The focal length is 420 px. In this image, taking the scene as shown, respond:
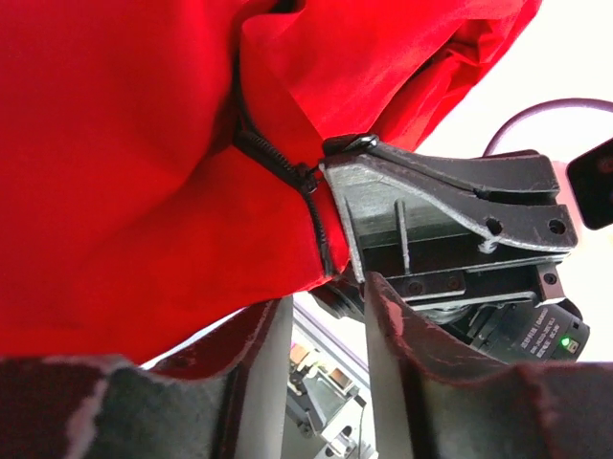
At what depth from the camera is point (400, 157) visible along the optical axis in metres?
0.157

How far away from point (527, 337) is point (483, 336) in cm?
2.6

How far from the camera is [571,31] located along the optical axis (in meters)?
0.598

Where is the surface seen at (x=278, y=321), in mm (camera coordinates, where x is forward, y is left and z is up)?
(106, 7, -24)

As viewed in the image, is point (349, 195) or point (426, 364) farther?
point (349, 195)

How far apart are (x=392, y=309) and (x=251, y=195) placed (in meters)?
0.065

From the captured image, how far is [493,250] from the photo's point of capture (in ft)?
0.618

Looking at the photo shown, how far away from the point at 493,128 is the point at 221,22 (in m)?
0.610

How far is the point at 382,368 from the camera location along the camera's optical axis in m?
0.089

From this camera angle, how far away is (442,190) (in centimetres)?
16.6

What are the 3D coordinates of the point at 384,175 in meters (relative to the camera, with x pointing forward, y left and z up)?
(0.149, -0.028, 0.020)

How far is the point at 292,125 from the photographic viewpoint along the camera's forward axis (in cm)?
15.8

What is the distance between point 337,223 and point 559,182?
13.7 centimetres

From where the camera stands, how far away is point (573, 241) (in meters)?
0.183

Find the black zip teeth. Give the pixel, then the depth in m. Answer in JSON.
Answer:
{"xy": [279, 163], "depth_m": 0.150}

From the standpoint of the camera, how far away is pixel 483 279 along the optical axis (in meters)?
0.205

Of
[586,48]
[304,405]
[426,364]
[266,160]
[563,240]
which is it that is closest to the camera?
[426,364]

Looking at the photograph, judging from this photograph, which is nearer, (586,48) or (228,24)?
(228,24)
